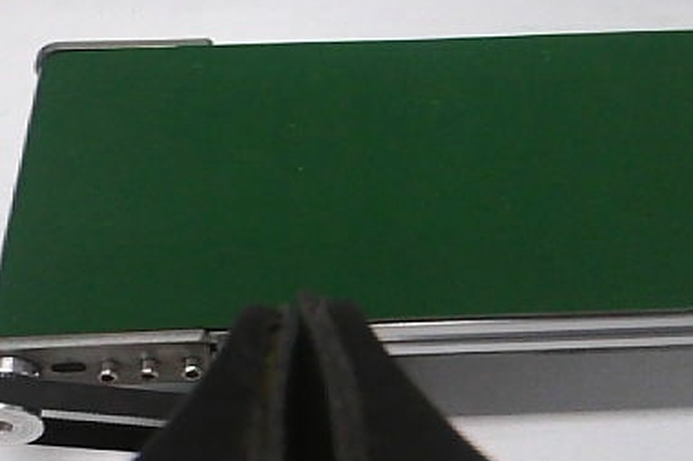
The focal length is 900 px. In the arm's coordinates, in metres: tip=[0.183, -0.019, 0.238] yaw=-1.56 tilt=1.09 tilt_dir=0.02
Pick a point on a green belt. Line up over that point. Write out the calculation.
Green belt: pixel (436, 170)
Spot straight below the gripper: below the image
Gap right in the image: about 0.061 m
Gap up in the image: about 0.186 m
Image right, in the arm's axes = (cos(yaw), sin(yaw)) = (cos(-1.56), sin(-1.56)) = (0.011, -1.000)
Image up, in the arm's axes = (-sin(yaw), cos(yaw)) = (1.000, 0.011)
Move = gap right * image right + gap up * image up = 0.061 * (0.011, -1.000) + 0.186 * (1.000, 0.011) = (0.187, -0.059) m
New position = tip + move = (0.183, -0.019) + (0.187, -0.059) = (0.370, -0.078) m
Distance to move = sqrt(0.187^2 + (-0.059)^2) = 0.196 m
Lined up before the move (within 0.02 m)? 0.196 >= 0.02, so no
